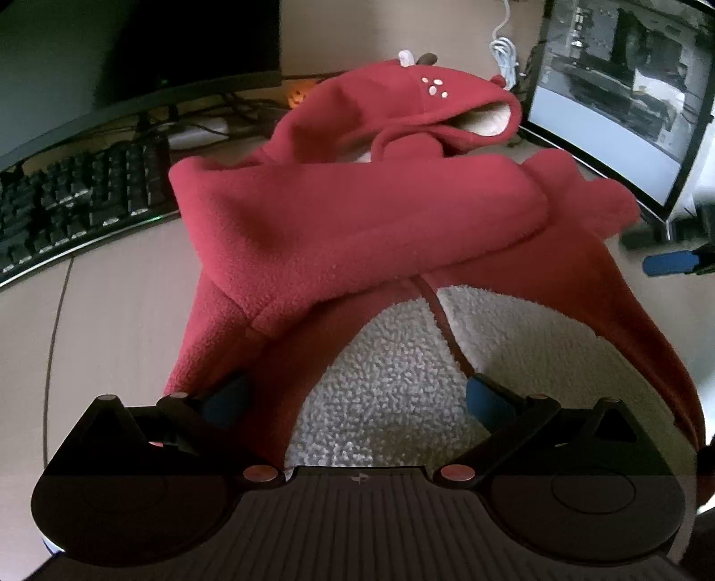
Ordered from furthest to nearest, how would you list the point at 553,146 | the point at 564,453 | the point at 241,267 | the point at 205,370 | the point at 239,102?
the point at 553,146
the point at 239,102
the point at 241,267
the point at 205,370
the point at 564,453

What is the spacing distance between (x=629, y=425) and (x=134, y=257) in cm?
29.6

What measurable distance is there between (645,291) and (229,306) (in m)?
0.37

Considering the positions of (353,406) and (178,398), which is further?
(353,406)

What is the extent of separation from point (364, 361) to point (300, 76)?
432mm

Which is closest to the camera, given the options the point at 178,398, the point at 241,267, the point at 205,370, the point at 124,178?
the point at 178,398

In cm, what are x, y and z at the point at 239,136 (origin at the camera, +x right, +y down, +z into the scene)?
(-15.6, -20.9, 37.4)

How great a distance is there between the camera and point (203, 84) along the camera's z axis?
0.823 feet

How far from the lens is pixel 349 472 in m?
0.06

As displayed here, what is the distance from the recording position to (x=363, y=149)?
1.038 ft

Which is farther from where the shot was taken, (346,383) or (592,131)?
(592,131)

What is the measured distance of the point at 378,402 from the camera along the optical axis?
14.1 centimetres

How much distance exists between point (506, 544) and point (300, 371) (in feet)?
0.40

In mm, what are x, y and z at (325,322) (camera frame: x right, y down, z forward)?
(-18, 11, 167)

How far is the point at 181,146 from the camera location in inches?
13.10

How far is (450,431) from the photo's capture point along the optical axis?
13.1 centimetres

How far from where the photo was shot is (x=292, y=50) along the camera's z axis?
0.36 metres

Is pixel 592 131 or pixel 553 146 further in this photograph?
pixel 553 146

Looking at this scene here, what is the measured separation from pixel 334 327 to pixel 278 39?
0.980ft

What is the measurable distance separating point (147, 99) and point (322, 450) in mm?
334

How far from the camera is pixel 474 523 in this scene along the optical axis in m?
0.05

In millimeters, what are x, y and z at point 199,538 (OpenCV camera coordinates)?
(-27, 39, 40)

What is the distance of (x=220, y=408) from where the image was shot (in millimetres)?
105
